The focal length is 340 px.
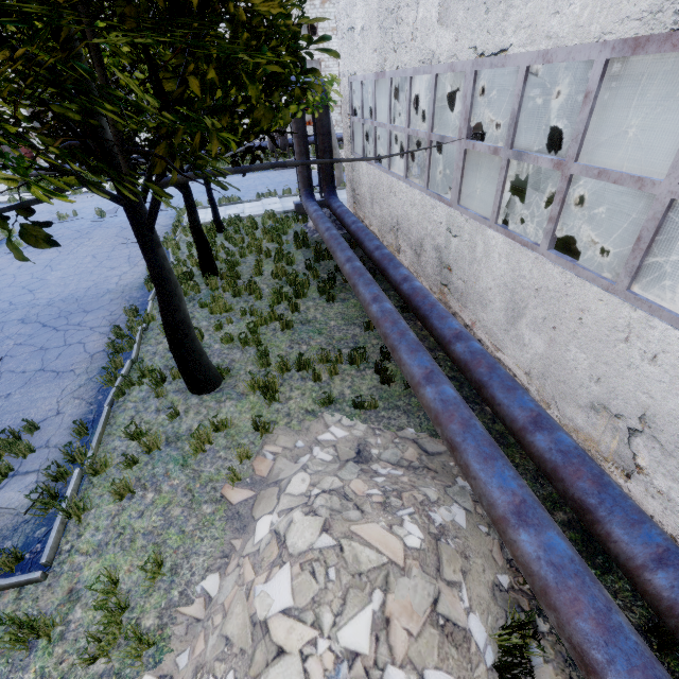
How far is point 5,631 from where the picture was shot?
415cm

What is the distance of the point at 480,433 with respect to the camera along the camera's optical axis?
14.5 ft

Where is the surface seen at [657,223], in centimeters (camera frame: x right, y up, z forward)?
(338, 124, 362)

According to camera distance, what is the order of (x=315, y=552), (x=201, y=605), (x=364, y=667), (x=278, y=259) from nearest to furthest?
(x=364, y=667) < (x=315, y=552) < (x=201, y=605) < (x=278, y=259)

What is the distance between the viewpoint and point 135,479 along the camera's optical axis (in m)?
5.70

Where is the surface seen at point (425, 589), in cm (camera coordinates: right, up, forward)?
(89, -256, 348)

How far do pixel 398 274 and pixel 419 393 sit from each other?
3.79 metres

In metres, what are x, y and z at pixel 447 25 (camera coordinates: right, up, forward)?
(1.98, 5.78, 6.26)

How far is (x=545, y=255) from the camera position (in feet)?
16.9

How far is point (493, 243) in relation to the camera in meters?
6.22

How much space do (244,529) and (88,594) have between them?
203cm

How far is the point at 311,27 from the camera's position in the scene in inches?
1661

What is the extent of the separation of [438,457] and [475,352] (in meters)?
1.85

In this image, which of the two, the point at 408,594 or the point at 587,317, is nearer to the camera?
the point at 408,594

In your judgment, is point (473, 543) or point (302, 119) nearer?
point (473, 543)

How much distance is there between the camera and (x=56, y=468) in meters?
5.98

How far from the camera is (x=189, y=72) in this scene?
2992mm

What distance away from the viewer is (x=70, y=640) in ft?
13.2

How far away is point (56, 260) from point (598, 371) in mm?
18400

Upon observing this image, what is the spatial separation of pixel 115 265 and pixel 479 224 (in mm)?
13251

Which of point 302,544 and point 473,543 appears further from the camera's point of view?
point 473,543

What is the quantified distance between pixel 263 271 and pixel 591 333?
973 cm

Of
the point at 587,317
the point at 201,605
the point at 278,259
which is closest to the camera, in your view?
the point at 201,605
